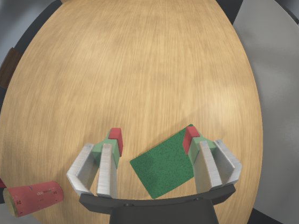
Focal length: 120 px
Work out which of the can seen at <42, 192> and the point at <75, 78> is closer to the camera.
The can seen at <42, 192>.
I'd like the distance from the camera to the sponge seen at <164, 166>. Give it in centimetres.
15.8 centimetres or so.
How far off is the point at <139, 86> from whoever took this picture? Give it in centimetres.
It's roughly 23.2 centimetres from the lens.
